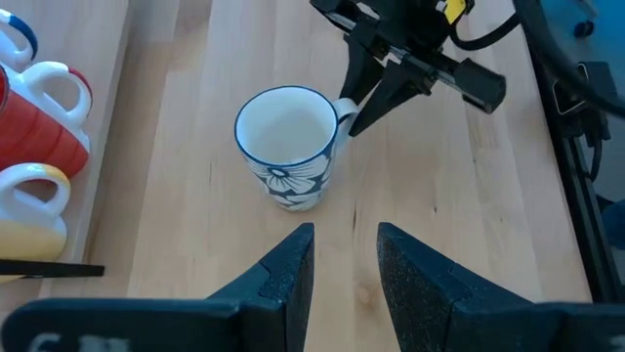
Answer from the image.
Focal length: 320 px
Query: Along the approach axis only, how far from the fingertips to the red mug near <44, 138>? Report lengths in centimetres.
Result: 16.1 cm
Query: lateral offset of the red mug near <44, 138> from the gripper fingers? Report lengths in centimetres.
Result: 23.8 cm to the left
